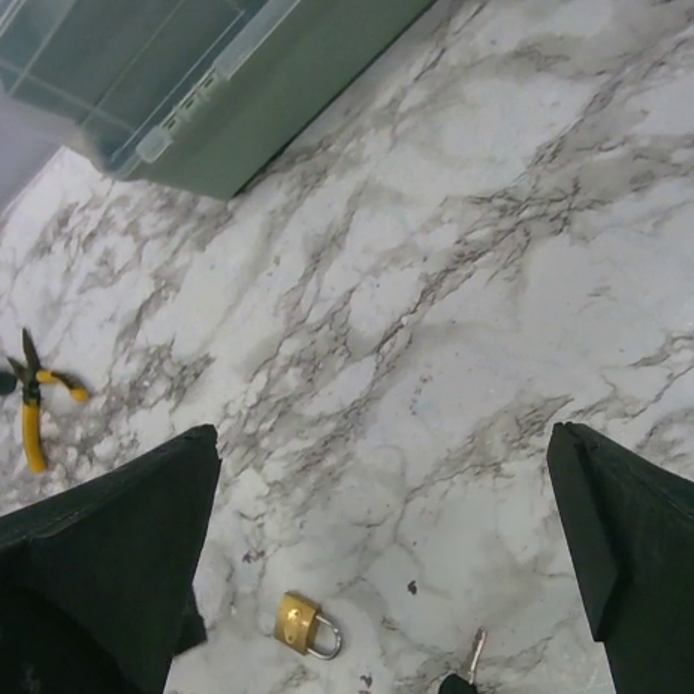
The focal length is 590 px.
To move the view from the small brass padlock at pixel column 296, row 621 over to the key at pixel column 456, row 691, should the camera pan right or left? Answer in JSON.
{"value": "right"}

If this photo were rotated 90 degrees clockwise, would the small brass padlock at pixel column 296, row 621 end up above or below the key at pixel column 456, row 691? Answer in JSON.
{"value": "above"}

